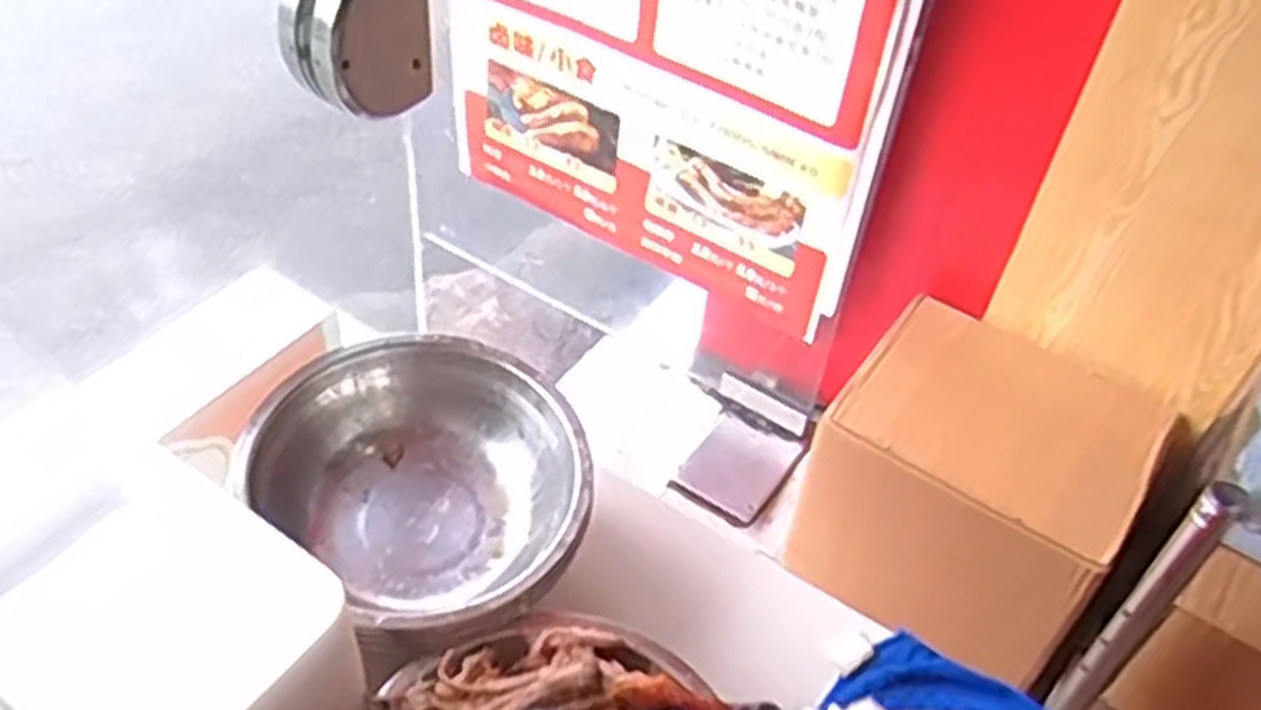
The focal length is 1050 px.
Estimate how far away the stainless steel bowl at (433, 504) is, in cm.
61.1
